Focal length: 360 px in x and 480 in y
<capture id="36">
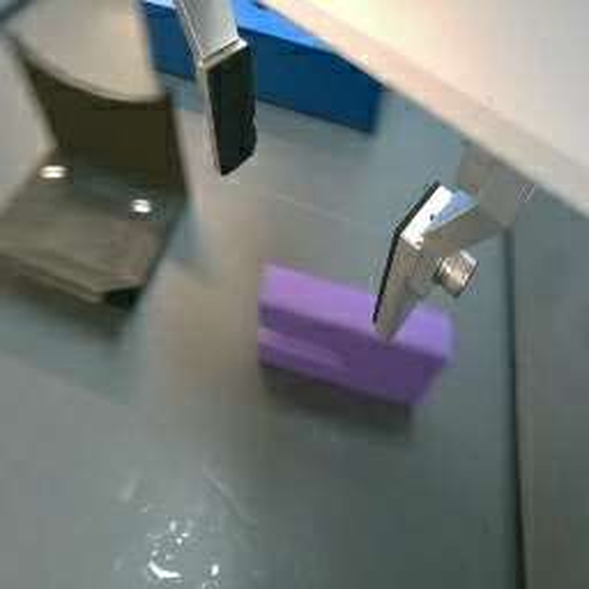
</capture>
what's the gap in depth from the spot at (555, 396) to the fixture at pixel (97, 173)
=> 73 millimetres
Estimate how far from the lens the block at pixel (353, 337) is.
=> 187 millimetres
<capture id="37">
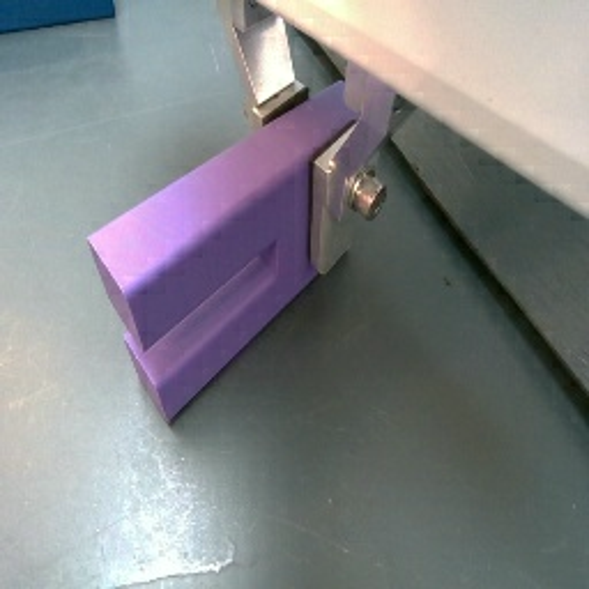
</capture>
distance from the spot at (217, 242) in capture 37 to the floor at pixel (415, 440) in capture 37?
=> 89 millimetres
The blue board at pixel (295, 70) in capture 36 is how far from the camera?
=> 316 millimetres
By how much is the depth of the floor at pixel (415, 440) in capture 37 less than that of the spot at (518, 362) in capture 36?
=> 100 millimetres
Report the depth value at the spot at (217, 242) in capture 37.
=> 106 millimetres
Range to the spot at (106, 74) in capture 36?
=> 347 millimetres
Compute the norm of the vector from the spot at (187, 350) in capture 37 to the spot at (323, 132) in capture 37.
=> 74 millimetres
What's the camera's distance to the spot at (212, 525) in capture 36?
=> 188 millimetres
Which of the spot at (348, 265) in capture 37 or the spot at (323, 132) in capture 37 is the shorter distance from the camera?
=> the spot at (323, 132) in capture 37
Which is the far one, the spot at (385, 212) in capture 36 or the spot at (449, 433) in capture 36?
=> the spot at (385, 212) in capture 36
